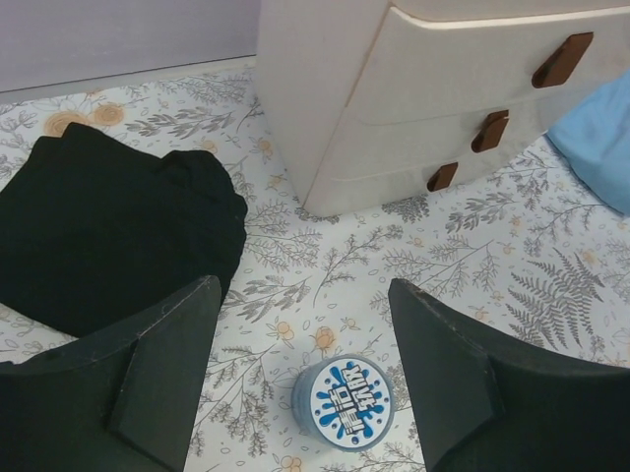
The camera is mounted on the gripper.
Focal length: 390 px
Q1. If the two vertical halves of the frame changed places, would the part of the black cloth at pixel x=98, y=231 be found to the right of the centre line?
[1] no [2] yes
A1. 2

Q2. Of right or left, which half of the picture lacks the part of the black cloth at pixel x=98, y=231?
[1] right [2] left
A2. 1

